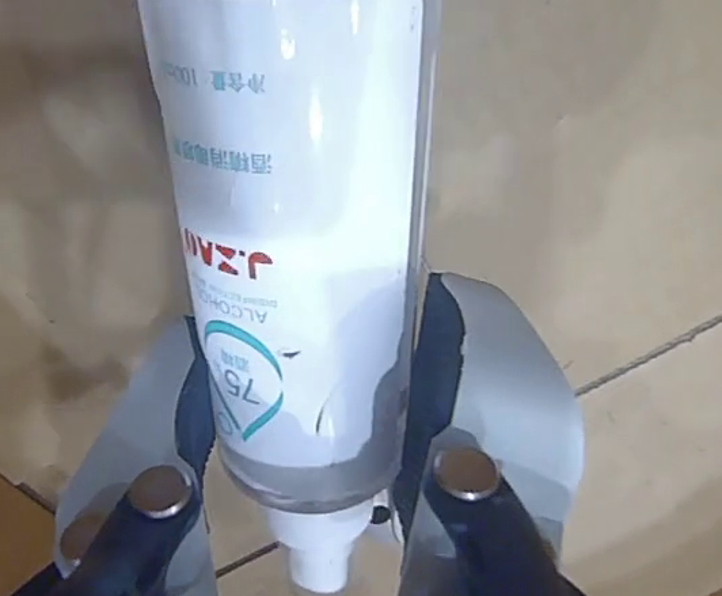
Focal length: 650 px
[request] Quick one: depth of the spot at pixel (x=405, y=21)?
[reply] 8.2 cm
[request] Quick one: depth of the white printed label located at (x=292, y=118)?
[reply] 8.2 cm
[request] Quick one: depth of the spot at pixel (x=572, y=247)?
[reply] 14.2 cm
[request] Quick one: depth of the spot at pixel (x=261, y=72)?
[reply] 8.0 cm
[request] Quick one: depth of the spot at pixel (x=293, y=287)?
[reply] 9.4 cm
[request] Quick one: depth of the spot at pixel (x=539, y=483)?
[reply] 9.3 cm
